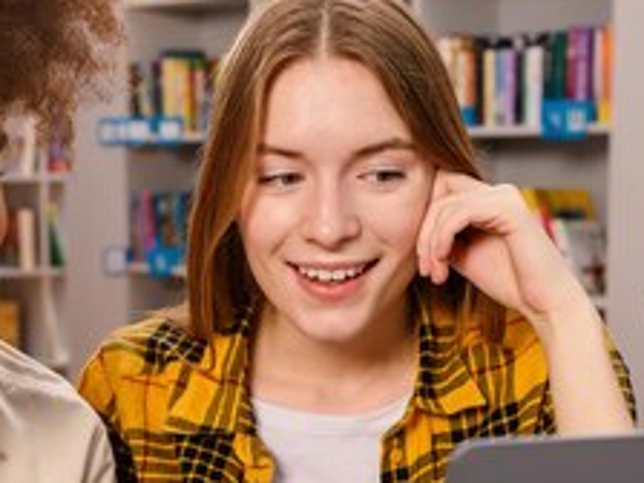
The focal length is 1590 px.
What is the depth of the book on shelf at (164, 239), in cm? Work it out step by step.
Edge pixels: (160, 190), (160, 278)
Real size ≈ 26.1 cm
Size in the image = 278 − 190 = 88 px
Distance = focal length × real size ÷ size in the image = 1590 × 26.1 ÷ 88 = 471.6 cm
